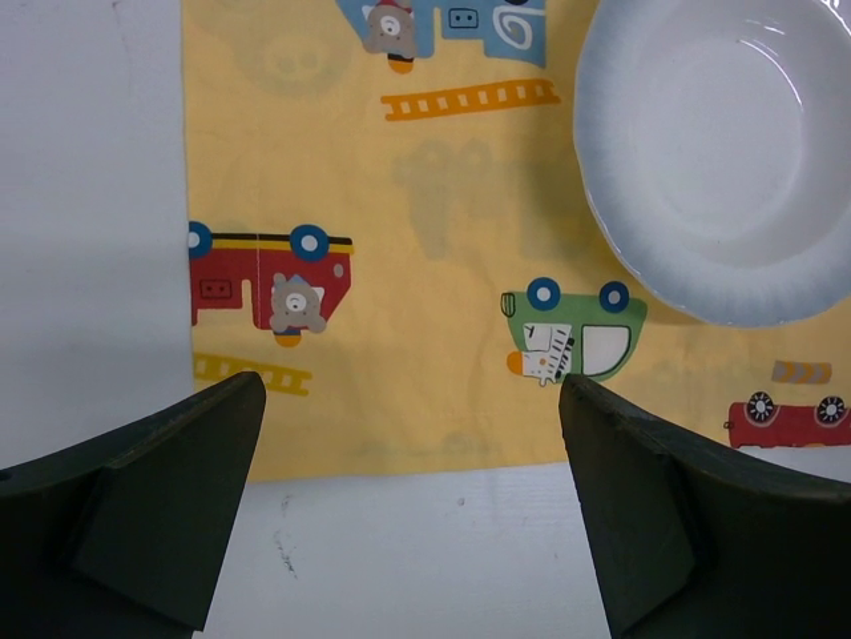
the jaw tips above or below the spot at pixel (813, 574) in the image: above
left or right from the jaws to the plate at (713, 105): right
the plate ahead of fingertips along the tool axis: 18.7 centimetres
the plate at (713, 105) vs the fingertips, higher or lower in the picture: higher
